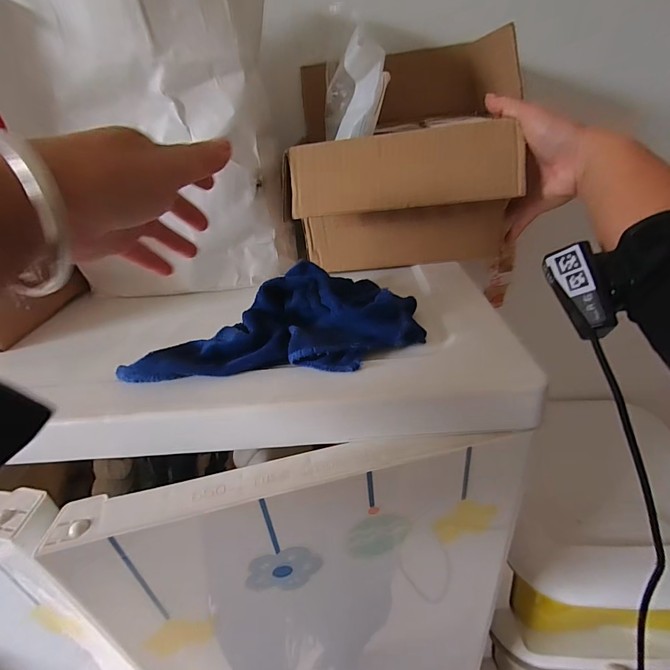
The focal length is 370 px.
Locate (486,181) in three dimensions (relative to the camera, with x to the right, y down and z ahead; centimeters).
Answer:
(14.1, -14.3, 34.9)

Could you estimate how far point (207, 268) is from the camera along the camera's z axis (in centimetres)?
45.4

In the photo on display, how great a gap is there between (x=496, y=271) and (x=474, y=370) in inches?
13.45

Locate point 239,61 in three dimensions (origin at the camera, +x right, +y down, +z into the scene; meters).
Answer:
(-0.086, -0.246, 0.336)

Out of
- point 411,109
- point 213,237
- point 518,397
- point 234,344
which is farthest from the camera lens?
point 411,109

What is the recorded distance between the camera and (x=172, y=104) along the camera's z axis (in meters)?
0.354

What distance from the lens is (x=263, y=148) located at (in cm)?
39.4

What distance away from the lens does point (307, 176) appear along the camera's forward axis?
0.377 meters

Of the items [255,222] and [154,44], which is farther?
[255,222]

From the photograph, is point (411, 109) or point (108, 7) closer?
point (108, 7)

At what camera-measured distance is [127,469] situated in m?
0.395

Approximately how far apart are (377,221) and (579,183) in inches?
7.46

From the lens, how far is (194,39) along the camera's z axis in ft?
1.062

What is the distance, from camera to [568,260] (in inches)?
11.32

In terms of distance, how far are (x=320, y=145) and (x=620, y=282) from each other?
287 millimetres

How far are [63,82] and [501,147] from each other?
41.9 cm

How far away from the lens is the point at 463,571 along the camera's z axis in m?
0.577

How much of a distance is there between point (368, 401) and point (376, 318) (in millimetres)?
69

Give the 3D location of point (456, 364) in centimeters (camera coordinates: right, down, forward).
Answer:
(9.1, 2.2, 27.8)

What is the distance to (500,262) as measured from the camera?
55.0 centimetres

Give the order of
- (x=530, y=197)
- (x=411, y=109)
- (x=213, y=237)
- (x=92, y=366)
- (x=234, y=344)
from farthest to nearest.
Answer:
(x=411, y=109) > (x=213, y=237) > (x=530, y=197) > (x=92, y=366) > (x=234, y=344)

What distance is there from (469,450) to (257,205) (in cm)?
32.7

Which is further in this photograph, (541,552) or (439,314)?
(541,552)
